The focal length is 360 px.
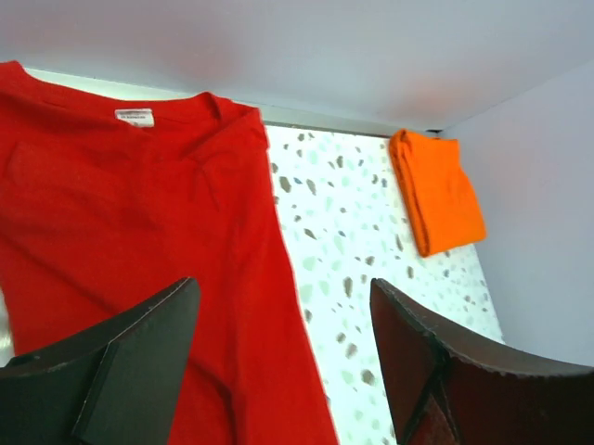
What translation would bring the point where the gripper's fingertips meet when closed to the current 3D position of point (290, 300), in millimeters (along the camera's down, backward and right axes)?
(48, -201, -3)

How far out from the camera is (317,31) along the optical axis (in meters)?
0.308

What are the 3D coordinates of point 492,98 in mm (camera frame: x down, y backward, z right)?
(-226, -639, 338)

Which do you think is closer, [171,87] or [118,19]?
[118,19]

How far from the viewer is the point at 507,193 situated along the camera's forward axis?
69.2 centimetres

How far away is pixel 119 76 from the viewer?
0.294 meters

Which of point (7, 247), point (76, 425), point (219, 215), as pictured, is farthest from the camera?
point (219, 215)

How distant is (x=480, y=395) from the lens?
59 millimetres

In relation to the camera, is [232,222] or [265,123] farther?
[265,123]

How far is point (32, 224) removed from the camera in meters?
0.227

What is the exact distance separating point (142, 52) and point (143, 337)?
0.255 meters

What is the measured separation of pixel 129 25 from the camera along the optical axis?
0.245 m

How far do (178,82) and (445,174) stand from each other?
0.474 meters

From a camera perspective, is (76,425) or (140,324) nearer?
(76,425)

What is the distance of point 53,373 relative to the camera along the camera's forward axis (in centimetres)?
6.0

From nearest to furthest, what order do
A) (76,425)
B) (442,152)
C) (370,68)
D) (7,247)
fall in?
(76,425) → (7,247) → (370,68) → (442,152)

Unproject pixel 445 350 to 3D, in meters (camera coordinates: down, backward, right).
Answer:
(0.027, -0.078, 0.031)

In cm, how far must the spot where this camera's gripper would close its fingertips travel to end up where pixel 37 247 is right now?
17.8

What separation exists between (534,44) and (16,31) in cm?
53.6

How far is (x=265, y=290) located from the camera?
0.328m

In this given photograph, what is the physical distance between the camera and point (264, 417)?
0.299 m

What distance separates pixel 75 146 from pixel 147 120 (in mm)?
65

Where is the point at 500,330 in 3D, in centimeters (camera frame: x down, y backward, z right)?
(20.2, -69.0, 38.0)

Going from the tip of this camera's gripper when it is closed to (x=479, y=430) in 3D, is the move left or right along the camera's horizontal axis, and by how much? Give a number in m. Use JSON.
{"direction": "right", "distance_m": 0.038}

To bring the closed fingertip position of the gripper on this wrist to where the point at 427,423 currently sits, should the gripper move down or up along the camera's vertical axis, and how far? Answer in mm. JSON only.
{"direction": "down", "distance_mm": 22}

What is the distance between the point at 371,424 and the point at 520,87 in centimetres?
59.4

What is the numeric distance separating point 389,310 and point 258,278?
220mm
